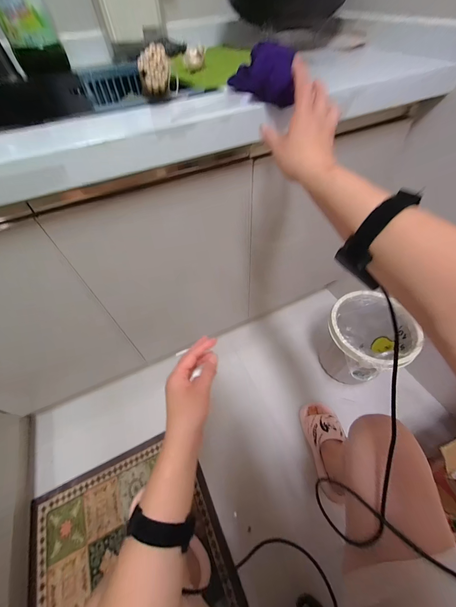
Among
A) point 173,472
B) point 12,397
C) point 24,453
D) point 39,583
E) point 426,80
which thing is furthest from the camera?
point 12,397

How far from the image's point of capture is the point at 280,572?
62.5 centimetres

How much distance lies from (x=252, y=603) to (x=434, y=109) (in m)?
1.292

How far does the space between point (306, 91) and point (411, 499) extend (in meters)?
0.569

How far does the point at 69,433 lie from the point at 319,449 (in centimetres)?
85.6

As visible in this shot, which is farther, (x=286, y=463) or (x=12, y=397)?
(x=12, y=397)

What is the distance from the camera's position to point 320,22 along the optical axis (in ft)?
1.993

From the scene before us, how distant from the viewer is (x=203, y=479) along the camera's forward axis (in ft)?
2.433

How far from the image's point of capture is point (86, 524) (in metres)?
0.702

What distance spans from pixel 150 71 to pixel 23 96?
2.084ft

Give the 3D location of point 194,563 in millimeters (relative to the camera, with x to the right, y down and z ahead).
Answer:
(-84, 654, 602)

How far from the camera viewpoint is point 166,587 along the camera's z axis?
24.7 cm

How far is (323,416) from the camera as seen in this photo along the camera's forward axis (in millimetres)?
765

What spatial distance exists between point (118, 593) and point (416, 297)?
393mm

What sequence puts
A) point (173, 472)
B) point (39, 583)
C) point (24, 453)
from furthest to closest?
1. point (24, 453)
2. point (39, 583)
3. point (173, 472)

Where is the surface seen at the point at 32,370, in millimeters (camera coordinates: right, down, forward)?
(-983, 338, 1202)

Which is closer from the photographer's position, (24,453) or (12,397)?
(24,453)

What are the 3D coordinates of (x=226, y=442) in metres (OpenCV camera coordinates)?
(-0.003, 0.461, 0.794)

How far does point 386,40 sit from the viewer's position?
590mm

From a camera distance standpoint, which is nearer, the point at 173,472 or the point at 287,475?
the point at 173,472

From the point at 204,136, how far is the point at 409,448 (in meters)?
0.579

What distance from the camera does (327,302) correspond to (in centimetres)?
105.9

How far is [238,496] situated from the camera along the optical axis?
718mm
